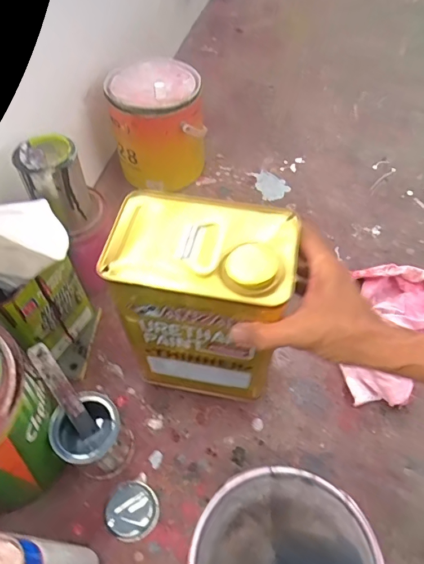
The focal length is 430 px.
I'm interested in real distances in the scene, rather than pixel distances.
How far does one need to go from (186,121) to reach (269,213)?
372 mm

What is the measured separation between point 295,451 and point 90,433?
257 mm

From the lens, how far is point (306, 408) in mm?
588

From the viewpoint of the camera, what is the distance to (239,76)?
107.4 centimetres

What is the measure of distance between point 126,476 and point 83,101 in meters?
0.59

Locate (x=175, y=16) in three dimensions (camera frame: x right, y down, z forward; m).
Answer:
(-0.085, -0.613, 0.999)

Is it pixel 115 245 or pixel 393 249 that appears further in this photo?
pixel 393 249

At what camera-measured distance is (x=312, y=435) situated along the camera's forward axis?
568 millimetres

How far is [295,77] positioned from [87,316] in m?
0.78

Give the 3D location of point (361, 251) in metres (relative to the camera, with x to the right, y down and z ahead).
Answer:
(0.253, -0.052, 0.735)

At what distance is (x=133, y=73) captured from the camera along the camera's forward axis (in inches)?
29.50

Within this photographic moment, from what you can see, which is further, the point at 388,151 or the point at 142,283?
the point at 388,151

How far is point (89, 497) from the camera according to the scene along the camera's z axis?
531mm

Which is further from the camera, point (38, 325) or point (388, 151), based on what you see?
point (388, 151)

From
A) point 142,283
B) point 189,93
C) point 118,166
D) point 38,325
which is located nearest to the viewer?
point 142,283

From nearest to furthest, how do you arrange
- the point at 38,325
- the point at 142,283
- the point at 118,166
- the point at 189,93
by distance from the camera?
the point at 142,283 < the point at 38,325 < the point at 189,93 < the point at 118,166

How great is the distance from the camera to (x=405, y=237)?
2.437 ft

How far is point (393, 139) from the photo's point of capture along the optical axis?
0.89 m

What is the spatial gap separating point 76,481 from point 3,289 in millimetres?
253

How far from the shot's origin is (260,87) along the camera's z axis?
1049 mm

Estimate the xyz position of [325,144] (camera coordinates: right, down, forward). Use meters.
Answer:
(0.236, -0.286, 0.902)

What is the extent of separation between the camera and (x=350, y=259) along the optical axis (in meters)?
0.72

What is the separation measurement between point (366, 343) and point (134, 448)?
0.34m
